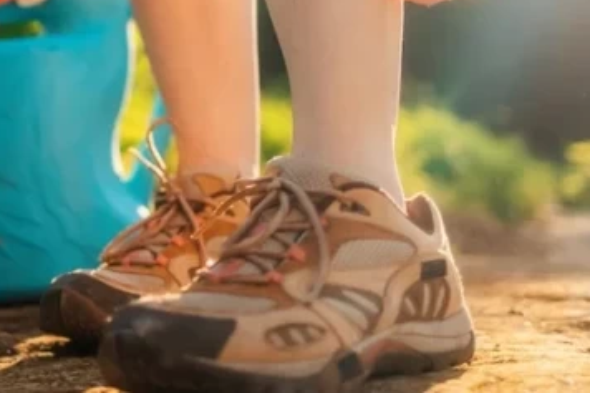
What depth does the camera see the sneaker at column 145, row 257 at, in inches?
Approx. 70.2 inches

